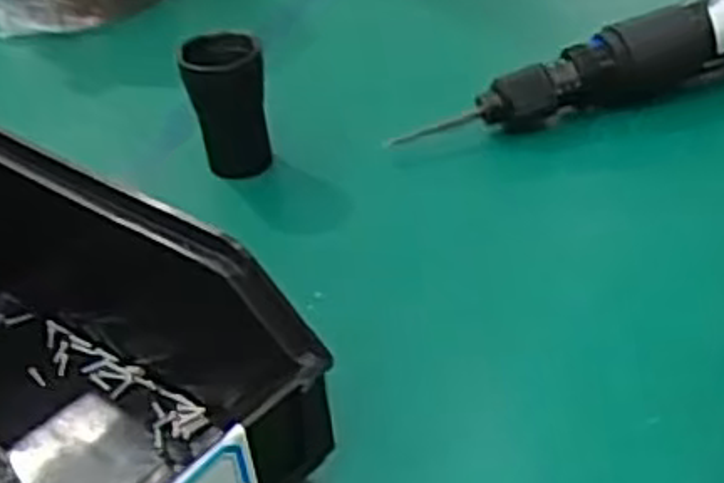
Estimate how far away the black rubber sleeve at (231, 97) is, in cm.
42.9
